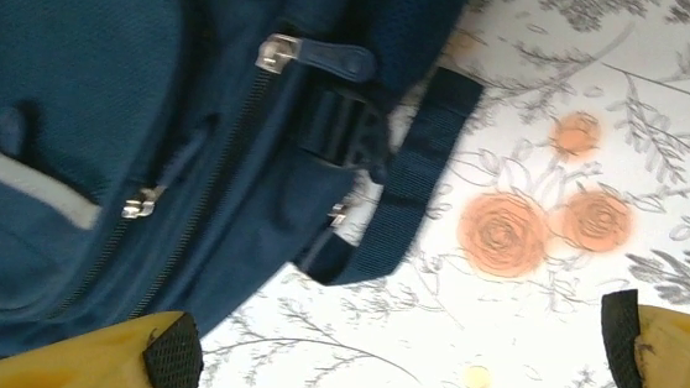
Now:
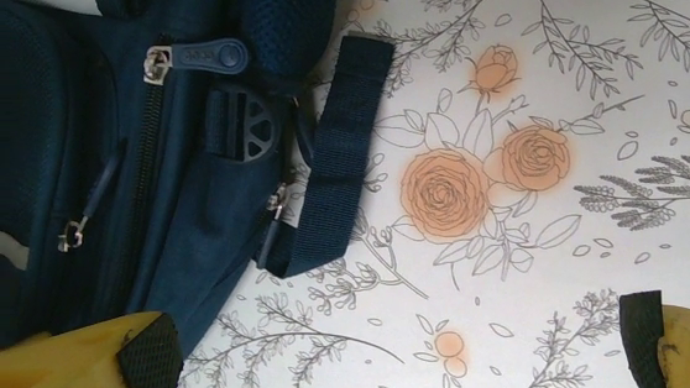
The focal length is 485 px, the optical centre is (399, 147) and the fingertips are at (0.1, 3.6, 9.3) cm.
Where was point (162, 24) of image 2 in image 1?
[286, 12]
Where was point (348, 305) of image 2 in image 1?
[379, 323]
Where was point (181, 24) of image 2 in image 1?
[310, 19]
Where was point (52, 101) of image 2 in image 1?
[164, 63]
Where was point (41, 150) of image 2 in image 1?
[136, 108]
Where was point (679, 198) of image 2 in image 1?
out of view
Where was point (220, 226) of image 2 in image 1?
[293, 224]
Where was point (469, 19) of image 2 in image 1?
[562, 83]
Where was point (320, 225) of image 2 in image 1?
[381, 242]
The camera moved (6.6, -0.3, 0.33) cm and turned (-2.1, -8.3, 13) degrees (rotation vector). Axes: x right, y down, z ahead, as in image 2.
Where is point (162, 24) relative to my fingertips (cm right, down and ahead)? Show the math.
In image 1: (286, 12)
Lens distortion: small
With the camera's turn undone = (286, 12) rotated by (2.1, 8.3, -13) degrees = (328, 17)
Disparity in x = 328 − 162 = 166 px
Pixels from centre = 328 − 399 = -71 px
Depth = (focal length × move right − pixels from centre × move ahead) ÷ disparity = (485 × 6.6 − (-71) × 0.33) ÷ 166 = (3201 − (-23.43)) ÷ 166 = 3224.43 ÷ 166 = 19.4 cm
Right of the camera = (x − centre x) × depth ÷ focal length = (162 − 399) × 19.4 ÷ 485 = -9.5 cm
Down from the camera = (y − centre y) × depth ÷ focal length = (24 − 147) × 19.4 ÷ 485 = -4.9 cm
From the fingertips = (right, down, depth) − fingertips = (-9.5, -4.9, 19.4) − (0.1, 3.6, 9.3) = (-9.6, -8.5, 10.1) cm
Between the fingers? no
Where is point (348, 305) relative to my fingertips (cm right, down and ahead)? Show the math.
In image 1: (379, 323)
Lens distortion: small
With the camera's turn undone = (379, 323) rotated by (2.1, 8.3, -13) degrees = (487, 297)
Disparity in x = 487 − 348 = 139 px
Pixels from centre = 487 − 399 = 88 px
Depth = (focal length × move right − pixels from centre × move ahead) ÷ disparity = (485 × 6.6 − 88 × 0.33) ÷ 139 = (3201 − 29.04) ÷ 139 = 3171.96 ÷ 139 = 22.8 cm
Right of the camera = (x − centre x) × depth ÷ focal length = (348 − 399) × 22.8 ÷ 485 = -2.4 cm
Down from the camera = (y − centre y) × depth ÷ focal length = (305 − 147) × 22.8 ÷ 485 = 7.4 cm
From the fingertips = (right, down, depth) − fingertips = (-2.4, 7.4, 22.8) − (0.1, 3.6, 9.3) = (-2.5, 3.8, 13.5) cm
Between the fingers? no
